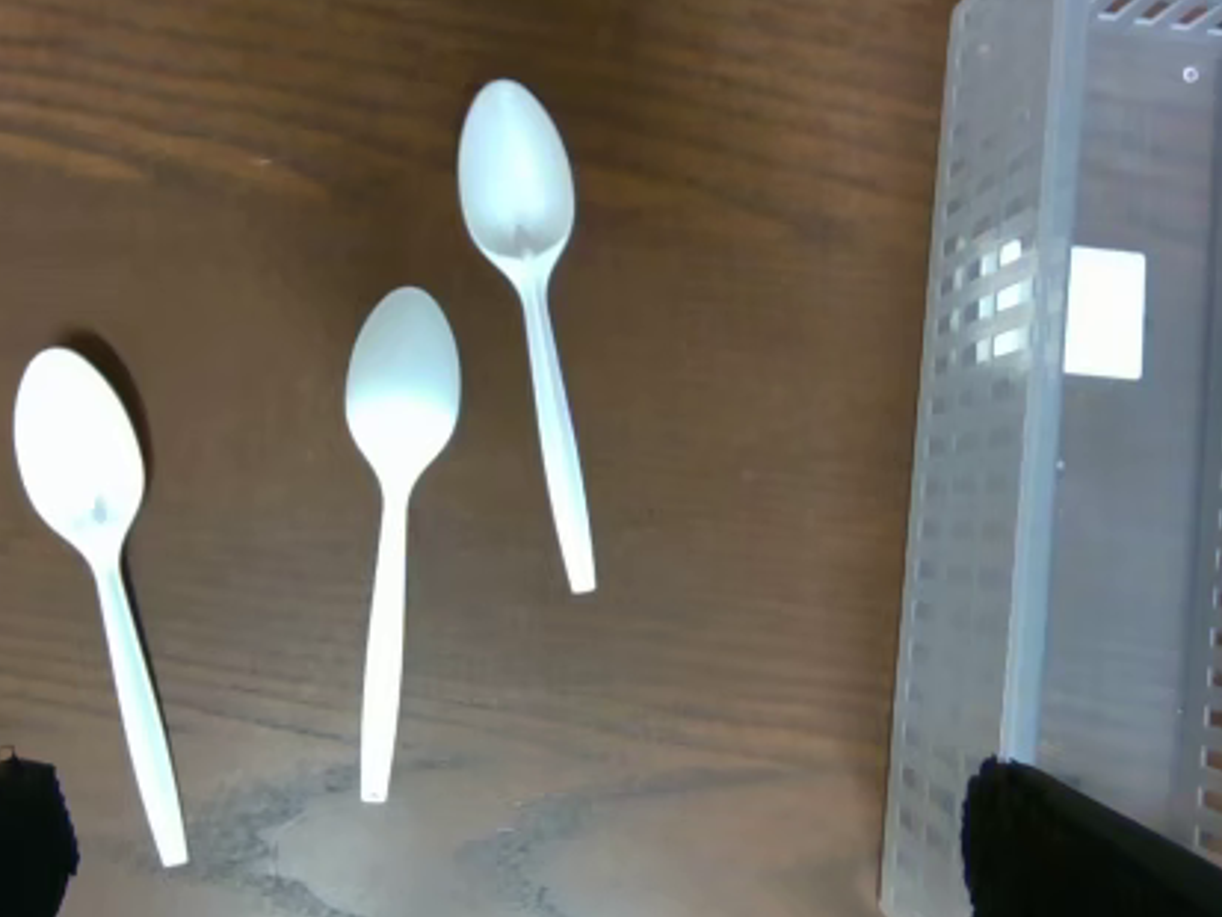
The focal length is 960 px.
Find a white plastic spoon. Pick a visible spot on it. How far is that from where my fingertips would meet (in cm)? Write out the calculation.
Where the fingertips would meet: at (494, 815), depth ≈ 9.5 cm
White plastic spoon: at (78, 454), depth ≈ 30.6 cm
Ahead = object depth − fingertip depth = 30.6 − 9.5 = 21.1 cm
Right of the fingertips ≈ -13.5 cm
Down from the fingertips ≈ -4.1 cm
Distance = √(ahead² + right² + down²) = √(21.1² + (-13.5)² + (-4.1)²) = 25.4 cm
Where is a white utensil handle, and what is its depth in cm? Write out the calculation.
Pixel: (146, 729)
Opposite edges: (111, 566), (172, 865)
Span in the image = √((172 − 111)² + (865 − 566)²) = 305 px
Physical span ≈ 9.9 cm
Distance = focal length × physical span ÷ span in the image = 960 × 9.9 ÷ 305 = 31.2 cm
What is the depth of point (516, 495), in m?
0.322
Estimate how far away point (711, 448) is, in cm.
32.7
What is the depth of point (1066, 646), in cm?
32.9
